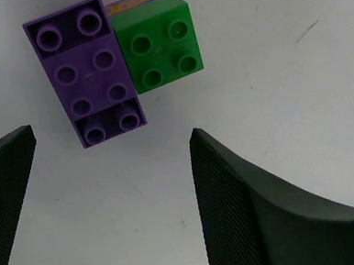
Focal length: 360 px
[request] Suppose you drive the end effector forward by 40 millimeters. Would you still come up short of the long purple brick located at [86, 72]?
[reply] no
[request] The gripper needs to line up with the long purple brick located at [86, 72]; what side-to-side move does that take? [millimetres]
[reply] left by 10 millimeters
[request] Which direction and how far sideways to align the fingertips with the green brick located at [160, 43]? [millimetres]
[reply] right by 20 millimeters
[request] Please estimate how far the green brick located at [160, 43] lies ahead of the gripper tips along its pointing axis. [millimetres]
[reply] 28 millimeters
